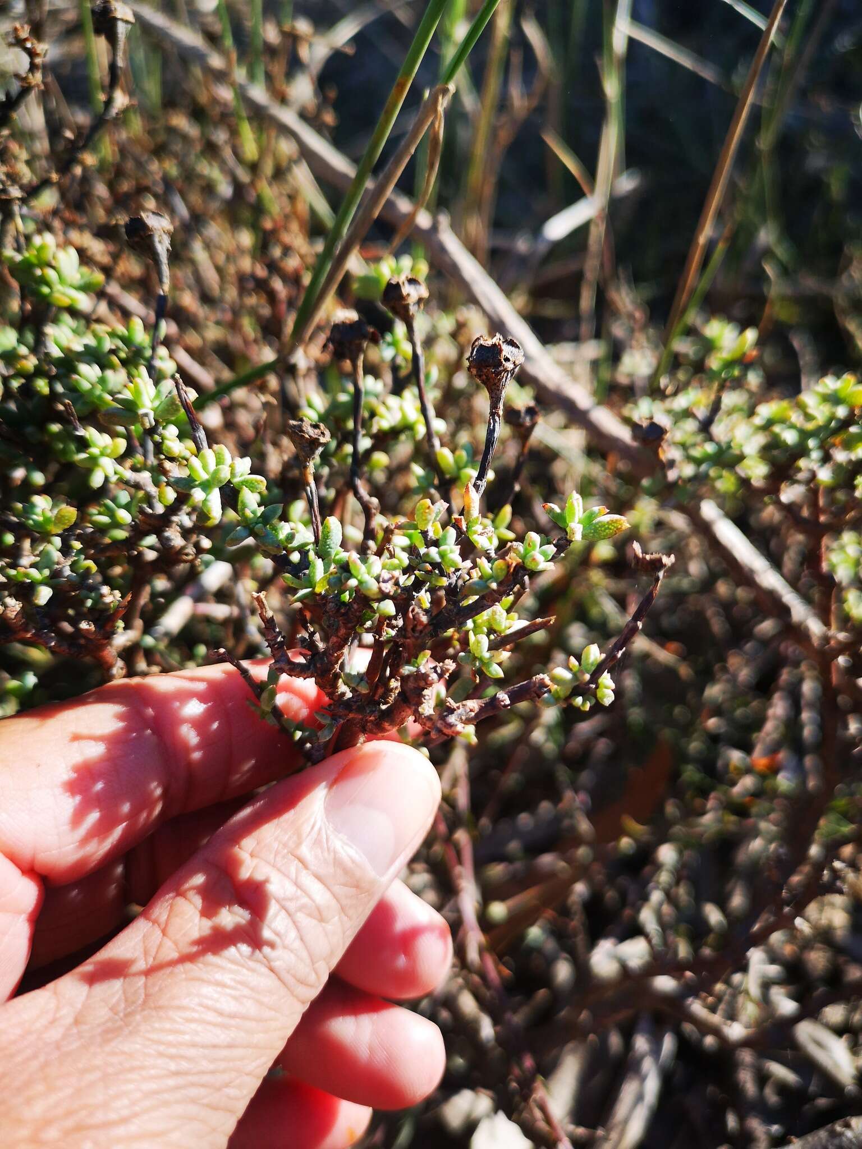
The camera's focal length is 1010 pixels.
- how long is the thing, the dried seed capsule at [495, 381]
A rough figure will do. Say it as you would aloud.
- Two centimetres.
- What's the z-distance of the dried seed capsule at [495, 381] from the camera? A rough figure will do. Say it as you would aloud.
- Fourteen centimetres.
